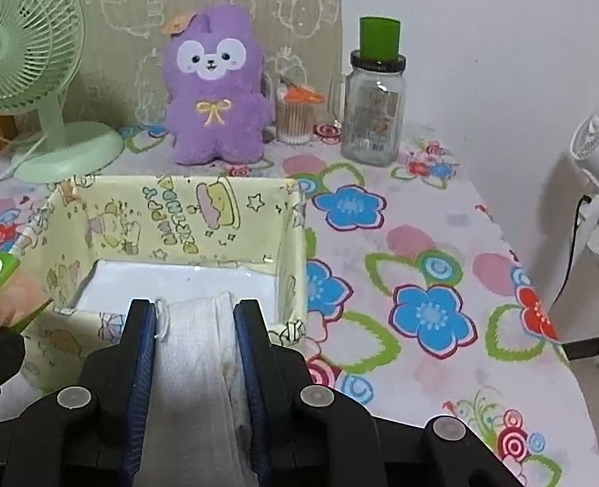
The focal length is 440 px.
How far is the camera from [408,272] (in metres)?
0.405

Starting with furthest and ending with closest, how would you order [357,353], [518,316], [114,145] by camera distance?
[114,145] > [518,316] > [357,353]

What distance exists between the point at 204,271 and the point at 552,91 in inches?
26.72

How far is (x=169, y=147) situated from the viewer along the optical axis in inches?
23.21

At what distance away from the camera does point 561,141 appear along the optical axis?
712mm

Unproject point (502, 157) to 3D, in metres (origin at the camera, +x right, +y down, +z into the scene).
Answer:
(0.379, -0.142, 0.726)

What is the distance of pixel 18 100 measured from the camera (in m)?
0.408

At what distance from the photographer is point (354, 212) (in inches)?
18.81

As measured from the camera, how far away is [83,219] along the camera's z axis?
336 mm

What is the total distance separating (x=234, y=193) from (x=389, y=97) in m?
0.276

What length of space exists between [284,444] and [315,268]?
331 mm

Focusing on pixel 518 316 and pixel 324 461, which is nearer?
pixel 324 461

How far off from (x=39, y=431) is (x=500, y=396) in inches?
12.76

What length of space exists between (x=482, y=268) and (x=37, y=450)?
16.71 inches

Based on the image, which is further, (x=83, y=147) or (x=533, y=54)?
(x=533, y=54)

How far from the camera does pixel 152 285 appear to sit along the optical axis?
1.178ft

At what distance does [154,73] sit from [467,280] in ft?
1.716

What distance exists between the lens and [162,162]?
0.555 m

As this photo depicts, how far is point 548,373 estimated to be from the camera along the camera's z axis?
1.029 ft

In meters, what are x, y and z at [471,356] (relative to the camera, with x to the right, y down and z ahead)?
(0.144, 0.092, 0.329)

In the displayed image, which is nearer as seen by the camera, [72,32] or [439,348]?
[439,348]

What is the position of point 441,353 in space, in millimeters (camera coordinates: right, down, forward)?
(117, 88, 331)

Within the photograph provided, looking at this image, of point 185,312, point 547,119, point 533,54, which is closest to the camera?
point 185,312
